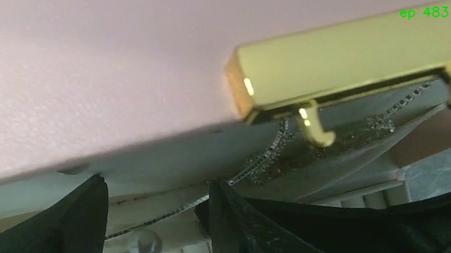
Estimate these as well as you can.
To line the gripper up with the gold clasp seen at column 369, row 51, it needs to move 5.0 cm to the right.
